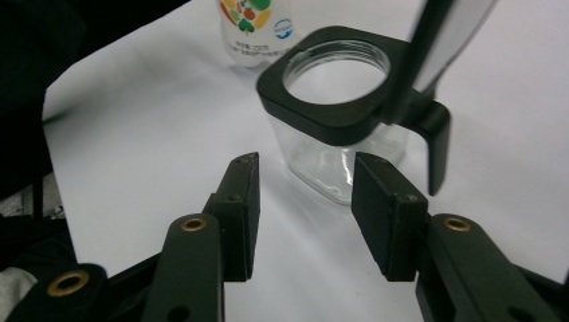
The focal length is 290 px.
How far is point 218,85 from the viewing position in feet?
1.040

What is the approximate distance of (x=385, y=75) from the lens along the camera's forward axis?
0.152 metres

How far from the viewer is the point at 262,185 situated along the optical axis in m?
0.223

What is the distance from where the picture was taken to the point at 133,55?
16.04 inches

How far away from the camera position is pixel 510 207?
0.565 feet

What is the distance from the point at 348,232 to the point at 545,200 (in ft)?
0.381

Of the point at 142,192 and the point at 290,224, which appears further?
the point at 142,192

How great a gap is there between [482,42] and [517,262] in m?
0.205

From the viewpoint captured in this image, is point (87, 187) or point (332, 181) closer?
point (332, 181)

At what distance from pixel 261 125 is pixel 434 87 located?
6.35 inches

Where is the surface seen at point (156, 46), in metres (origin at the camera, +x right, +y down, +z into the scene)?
(-0.179, -0.161, 0.408)

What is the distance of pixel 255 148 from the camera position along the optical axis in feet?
0.817

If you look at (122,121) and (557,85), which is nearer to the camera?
(557,85)

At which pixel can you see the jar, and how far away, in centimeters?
(340, 112), 13.9 centimeters

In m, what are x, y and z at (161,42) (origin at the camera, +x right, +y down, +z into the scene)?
(-0.174, -0.168, 0.412)

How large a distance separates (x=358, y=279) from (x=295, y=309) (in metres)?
0.040

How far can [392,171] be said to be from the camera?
0.089 meters

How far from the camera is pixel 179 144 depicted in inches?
10.79
